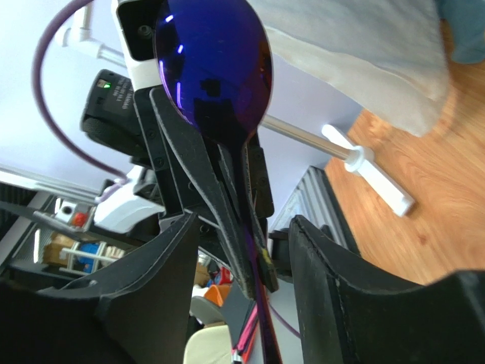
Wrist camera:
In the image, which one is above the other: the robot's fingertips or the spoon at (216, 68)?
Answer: The spoon at (216, 68).
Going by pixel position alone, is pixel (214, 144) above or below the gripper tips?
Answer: Above.
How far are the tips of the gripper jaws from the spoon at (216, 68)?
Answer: Roughly 6.6 centimetres.
